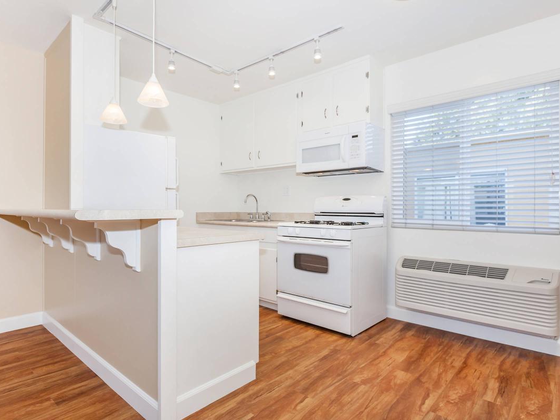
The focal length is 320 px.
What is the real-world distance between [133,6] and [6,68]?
1395 millimetres

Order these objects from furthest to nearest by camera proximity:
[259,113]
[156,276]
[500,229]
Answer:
1. [259,113]
2. [500,229]
3. [156,276]

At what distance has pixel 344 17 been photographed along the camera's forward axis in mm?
2290

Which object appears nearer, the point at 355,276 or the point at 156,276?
the point at 156,276

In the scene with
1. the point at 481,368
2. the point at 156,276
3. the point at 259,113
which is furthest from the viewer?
the point at 259,113

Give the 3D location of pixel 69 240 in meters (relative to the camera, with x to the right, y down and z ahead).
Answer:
(-1.46, 0.21, 2.23)

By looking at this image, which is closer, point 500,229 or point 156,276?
point 156,276

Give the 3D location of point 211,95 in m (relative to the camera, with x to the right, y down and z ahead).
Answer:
(-0.84, -1.40, 3.93)

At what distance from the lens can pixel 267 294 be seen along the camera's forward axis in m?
3.25

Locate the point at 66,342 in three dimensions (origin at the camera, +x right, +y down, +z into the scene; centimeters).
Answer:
(-153, 95, 231)

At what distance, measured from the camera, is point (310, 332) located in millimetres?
2648

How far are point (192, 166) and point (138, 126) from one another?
30.3 inches

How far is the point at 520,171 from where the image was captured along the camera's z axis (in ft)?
7.98

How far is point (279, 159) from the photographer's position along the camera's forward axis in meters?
3.59

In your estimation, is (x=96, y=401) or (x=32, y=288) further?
(x=32, y=288)

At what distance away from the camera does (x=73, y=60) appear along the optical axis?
2.28 m

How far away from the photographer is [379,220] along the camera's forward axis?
2.96m

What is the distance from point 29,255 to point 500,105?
408 cm

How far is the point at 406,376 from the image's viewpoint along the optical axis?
195 centimetres

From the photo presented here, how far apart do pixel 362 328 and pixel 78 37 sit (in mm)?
3071

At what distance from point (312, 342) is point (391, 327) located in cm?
79

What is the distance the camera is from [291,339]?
249cm

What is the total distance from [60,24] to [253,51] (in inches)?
57.3
